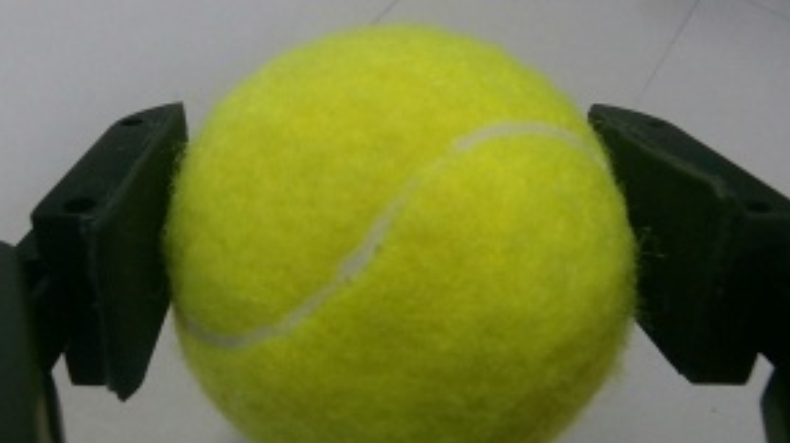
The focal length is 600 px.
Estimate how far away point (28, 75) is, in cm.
19.4
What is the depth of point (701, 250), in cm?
8.1
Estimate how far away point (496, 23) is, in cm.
21.9
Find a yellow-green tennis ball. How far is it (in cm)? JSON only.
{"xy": [400, 239], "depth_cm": 6.9}
